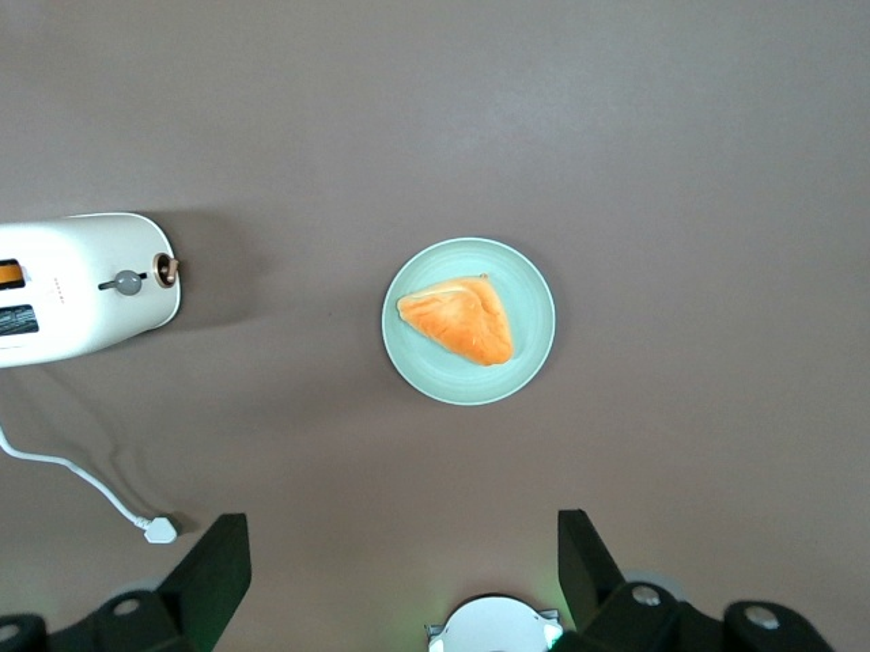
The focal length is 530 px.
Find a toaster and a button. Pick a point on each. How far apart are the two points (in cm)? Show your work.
Toaster: pixel (76, 288), depth: about 46.4 cm
Button: pixel (128, 283), depth: about 48.7 cm
Gap in the image plane: about 3.4 cm
Depth gap = 48.7 - 46.4 = 2.3 cm
Distance = sqrt(gap in the image plane^2 + depth gap^2) = sqrt(3.4^2 + 2.3^2) = 4.1 cm
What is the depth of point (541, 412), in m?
0.654
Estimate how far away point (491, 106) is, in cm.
57.0
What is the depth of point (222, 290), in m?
0.625
